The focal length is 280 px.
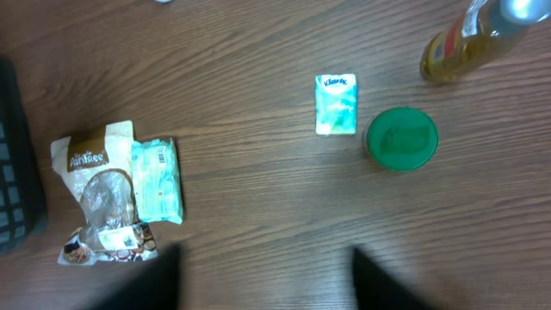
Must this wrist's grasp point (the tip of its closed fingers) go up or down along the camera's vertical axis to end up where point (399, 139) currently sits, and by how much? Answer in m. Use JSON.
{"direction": "up", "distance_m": 0.050}

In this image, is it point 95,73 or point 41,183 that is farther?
point 41,183

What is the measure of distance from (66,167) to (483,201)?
0.597 metres

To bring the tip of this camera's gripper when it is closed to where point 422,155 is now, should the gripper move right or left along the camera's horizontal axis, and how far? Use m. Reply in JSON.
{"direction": "right", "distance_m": 0.148}

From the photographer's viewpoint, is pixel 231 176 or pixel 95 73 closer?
pixel 231 176

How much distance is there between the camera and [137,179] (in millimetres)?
427

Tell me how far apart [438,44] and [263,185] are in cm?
27.1

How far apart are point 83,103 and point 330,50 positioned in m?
0.413

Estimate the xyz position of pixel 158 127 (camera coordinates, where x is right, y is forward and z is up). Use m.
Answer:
(-0.180, 0.440, 0.042)

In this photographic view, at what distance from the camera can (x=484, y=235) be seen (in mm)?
343

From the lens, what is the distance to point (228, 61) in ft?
1.327

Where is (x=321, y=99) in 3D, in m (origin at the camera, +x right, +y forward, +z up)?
(0.061, 0.351, 0.068)

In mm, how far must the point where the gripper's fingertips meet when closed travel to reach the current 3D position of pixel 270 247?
333

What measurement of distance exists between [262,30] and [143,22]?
0.639 ft

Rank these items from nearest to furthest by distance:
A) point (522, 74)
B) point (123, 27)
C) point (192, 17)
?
point (522, 74)
point (192, 17)
point (123, 27)

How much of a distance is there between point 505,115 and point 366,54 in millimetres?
179

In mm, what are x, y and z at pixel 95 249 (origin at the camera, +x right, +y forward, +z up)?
(-281, 438, -151)

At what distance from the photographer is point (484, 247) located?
1.129 feet

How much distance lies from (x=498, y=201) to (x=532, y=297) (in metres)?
0.121

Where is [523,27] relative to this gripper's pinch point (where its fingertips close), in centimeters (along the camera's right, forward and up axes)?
(17.4, 9.7, 12.3)

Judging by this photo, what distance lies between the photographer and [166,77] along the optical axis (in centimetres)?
43.0

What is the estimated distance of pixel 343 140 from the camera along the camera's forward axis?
37.5cm

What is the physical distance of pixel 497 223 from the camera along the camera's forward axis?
13.34 inches

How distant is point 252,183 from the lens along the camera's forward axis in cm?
41.0

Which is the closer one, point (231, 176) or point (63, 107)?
point (231, 176)

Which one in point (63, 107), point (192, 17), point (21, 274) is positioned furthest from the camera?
point (21, 274)

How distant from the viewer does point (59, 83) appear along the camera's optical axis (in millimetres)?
480
